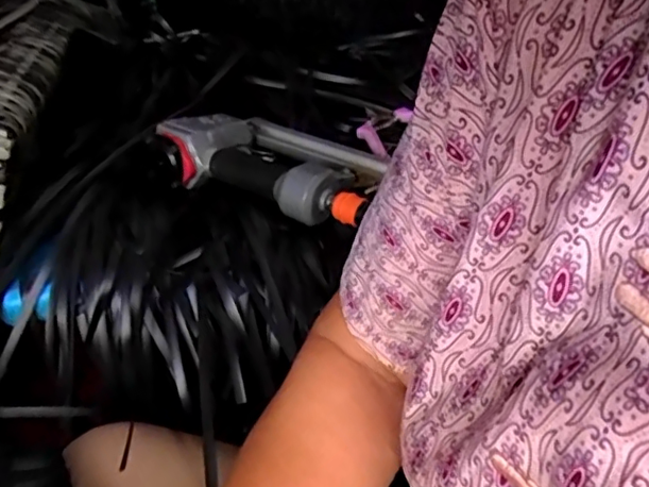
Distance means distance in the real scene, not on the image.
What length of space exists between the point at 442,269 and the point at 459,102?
0.269ft

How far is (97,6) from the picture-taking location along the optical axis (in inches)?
34.49

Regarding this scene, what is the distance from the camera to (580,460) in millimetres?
175

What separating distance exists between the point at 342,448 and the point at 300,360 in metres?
0.065

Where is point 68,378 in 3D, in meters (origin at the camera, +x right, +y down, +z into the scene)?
(-0.227, 0.119, 0.537)

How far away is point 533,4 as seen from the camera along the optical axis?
0.729ft

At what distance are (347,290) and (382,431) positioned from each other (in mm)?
78

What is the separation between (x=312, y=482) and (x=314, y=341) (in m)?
0.093

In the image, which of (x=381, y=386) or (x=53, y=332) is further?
(x=53, y=332)

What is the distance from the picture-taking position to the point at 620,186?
0.589 feet

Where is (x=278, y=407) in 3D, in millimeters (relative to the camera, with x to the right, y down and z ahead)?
(-26, 92, 342)

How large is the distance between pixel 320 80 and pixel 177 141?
30.1 centimetres

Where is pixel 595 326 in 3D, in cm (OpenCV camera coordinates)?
(8.5, 2.6, 19.6)

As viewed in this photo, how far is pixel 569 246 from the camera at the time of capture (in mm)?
198

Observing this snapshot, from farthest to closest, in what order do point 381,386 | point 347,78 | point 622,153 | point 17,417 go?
point 347,78 → point 17,417 → point 381,386 → point 622,153

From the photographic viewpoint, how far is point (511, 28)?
0.237 m

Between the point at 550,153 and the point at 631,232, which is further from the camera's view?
the point at 550,153

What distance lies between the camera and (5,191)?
547 mm

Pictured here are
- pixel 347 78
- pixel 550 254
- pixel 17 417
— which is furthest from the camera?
pixel 347 78

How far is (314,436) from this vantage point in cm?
31.4

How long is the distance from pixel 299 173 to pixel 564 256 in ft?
1.226

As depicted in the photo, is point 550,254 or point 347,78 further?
point 347,78

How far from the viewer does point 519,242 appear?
0.234 meters
